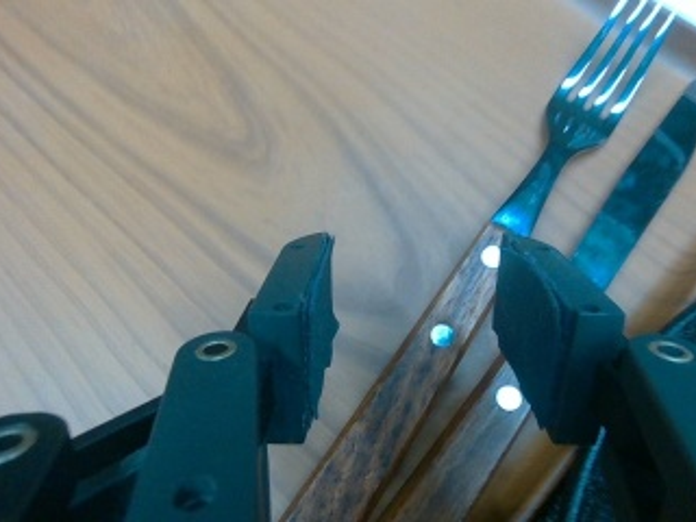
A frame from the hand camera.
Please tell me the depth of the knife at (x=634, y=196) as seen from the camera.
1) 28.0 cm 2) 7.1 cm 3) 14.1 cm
3

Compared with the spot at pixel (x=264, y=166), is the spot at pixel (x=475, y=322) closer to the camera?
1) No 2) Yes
2

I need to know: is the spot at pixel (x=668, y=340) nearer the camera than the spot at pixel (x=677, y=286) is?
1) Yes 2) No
1

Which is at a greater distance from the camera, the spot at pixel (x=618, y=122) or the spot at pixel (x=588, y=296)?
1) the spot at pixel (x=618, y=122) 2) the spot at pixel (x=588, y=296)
1

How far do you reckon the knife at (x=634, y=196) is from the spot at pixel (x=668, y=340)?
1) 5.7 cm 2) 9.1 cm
2

